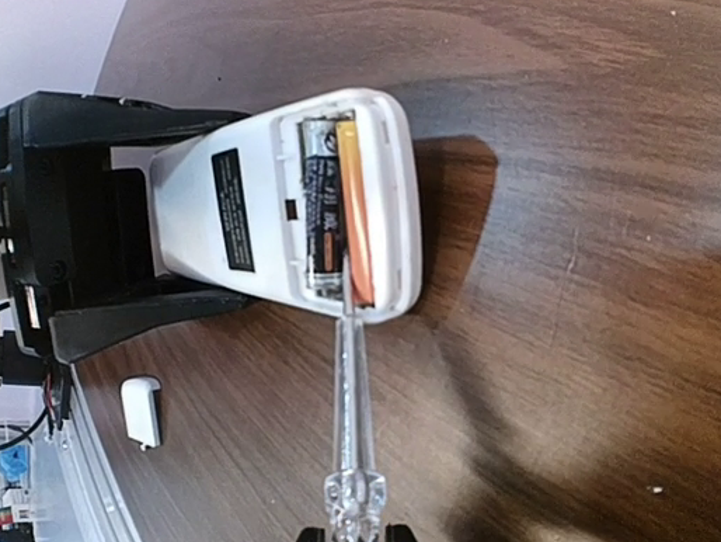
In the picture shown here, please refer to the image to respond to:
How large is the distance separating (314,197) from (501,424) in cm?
6.8

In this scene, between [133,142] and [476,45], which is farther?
[133,142]

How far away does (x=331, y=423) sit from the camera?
5.15 inches

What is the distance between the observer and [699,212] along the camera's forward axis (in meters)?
0.07

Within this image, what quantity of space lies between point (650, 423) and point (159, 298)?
148 millimetres

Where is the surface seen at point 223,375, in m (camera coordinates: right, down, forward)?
(-0.054, 0.041, 0.178)

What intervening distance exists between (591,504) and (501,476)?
0.069ft

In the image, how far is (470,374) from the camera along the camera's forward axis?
0.334ft

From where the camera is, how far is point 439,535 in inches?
3.93

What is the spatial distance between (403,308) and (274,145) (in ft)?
0.17

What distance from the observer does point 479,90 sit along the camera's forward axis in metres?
0.11

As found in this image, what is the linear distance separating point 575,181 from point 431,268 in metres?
0.04

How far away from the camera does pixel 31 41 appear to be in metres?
0.48

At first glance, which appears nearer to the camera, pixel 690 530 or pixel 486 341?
pixel 690 530

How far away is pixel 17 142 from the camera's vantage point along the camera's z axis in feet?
0.45

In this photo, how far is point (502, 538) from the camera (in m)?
0.09

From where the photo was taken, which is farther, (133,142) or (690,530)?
(133,142)

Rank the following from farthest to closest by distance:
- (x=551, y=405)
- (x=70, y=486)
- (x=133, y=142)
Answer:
(x=70, y=486), (x=133, y=142), (x=551, y=405)

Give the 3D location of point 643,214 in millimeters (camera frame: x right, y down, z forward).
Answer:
(53, -11, 79)

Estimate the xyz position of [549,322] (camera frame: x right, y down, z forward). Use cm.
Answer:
(3.8, 1.0, 9.0)

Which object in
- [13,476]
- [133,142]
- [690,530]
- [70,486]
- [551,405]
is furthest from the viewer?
[13,476]

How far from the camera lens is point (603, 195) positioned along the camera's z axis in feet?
0.28

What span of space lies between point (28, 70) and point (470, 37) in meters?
0.64
